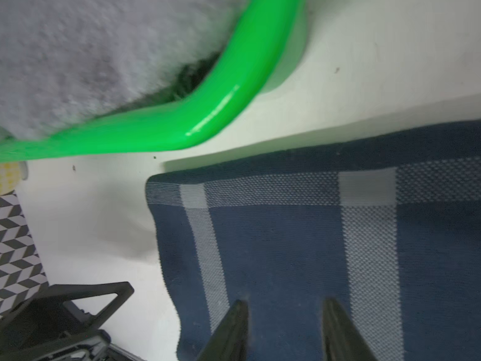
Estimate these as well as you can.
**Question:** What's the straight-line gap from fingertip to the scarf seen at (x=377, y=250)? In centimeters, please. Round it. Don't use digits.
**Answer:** Eight centimetres.

